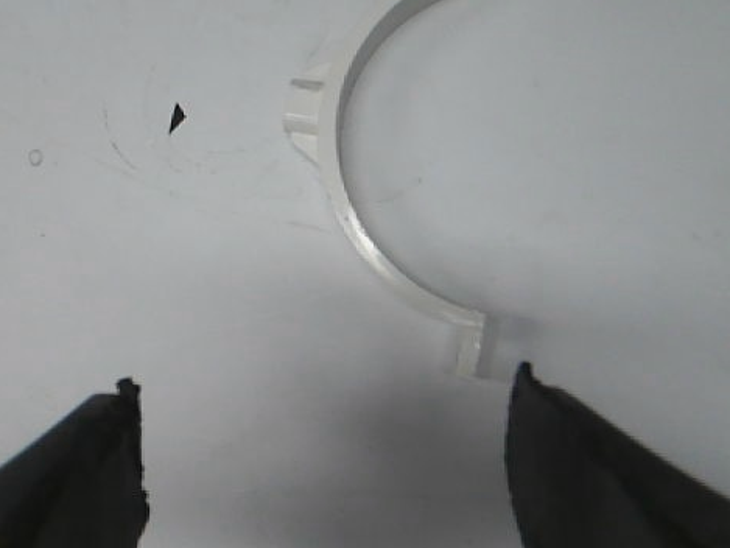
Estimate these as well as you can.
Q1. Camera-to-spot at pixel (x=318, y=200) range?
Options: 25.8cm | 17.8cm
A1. 25.8cm

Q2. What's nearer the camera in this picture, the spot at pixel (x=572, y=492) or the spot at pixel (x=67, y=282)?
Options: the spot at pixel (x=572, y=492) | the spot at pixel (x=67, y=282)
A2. the spot at pixel (x=572, y=492)

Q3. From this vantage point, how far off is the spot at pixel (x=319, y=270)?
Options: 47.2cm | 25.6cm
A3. 25.6cm

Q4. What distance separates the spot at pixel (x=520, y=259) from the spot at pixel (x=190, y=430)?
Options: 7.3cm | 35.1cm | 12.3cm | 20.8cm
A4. 12.3cm

